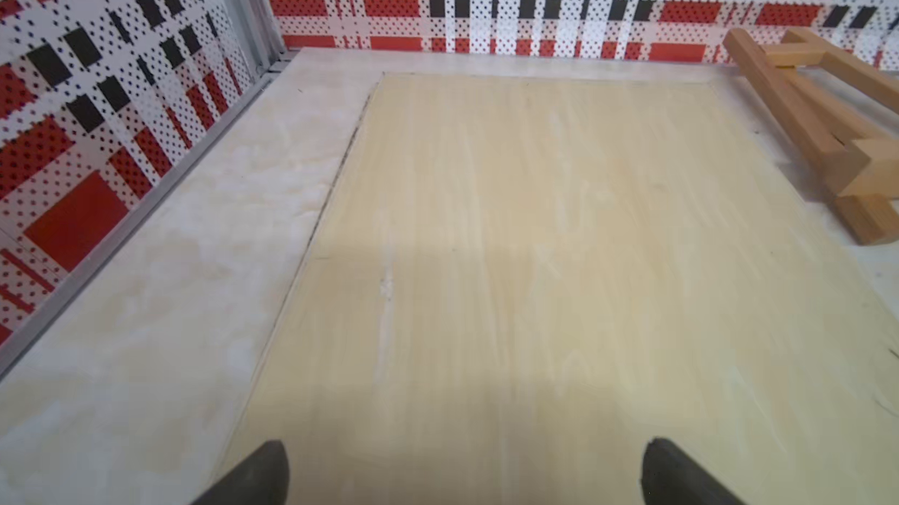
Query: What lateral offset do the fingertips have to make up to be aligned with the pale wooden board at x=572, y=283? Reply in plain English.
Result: In the left-right direction, the pale wooden board at x=572, y=283 is displaced from the claw by 5.8 cm to the right.
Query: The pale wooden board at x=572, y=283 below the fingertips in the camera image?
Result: No.
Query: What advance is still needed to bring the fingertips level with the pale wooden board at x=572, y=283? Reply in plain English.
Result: Projected onto the approach axis, the distance from the fingertips to the pale wooden board at x=572, y=283 comes to 10.5 cm.
